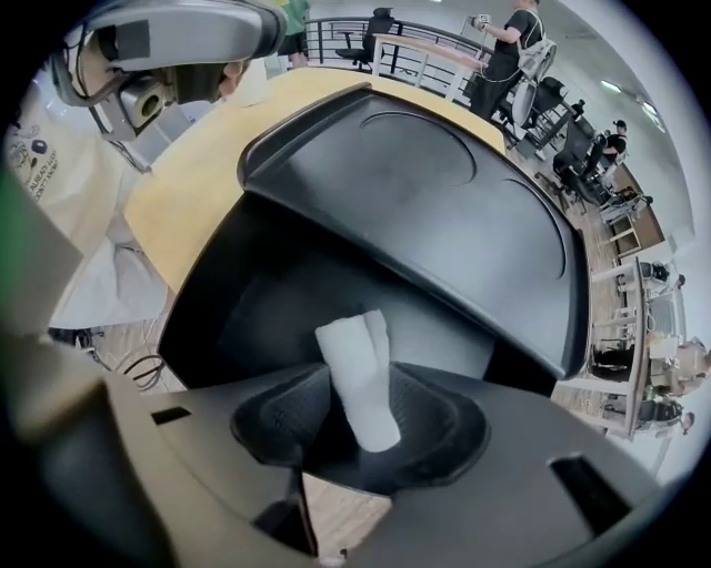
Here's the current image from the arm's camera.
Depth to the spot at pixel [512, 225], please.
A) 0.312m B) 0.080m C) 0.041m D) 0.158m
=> B
